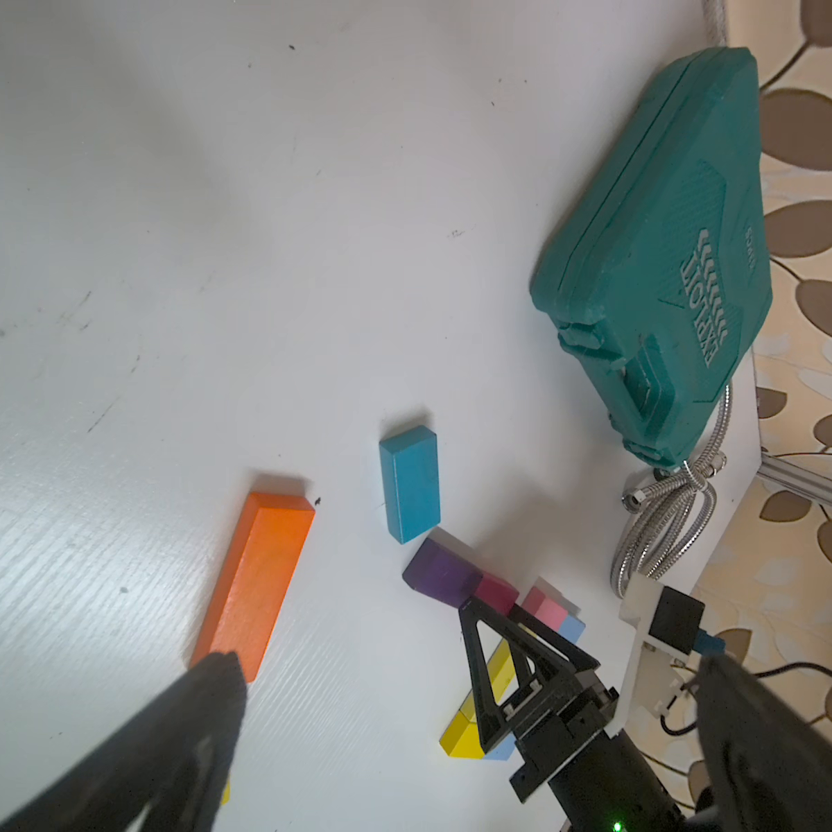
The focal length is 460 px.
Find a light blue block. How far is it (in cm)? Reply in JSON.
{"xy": [408, 452], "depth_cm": 25.1}
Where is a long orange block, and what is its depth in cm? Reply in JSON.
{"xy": [274, 524], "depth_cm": 21.1}
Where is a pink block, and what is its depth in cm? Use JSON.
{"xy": [496, 591], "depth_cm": 34.4}
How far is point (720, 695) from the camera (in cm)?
8.6
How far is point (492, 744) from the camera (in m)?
0.287
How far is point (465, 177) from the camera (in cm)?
23.4
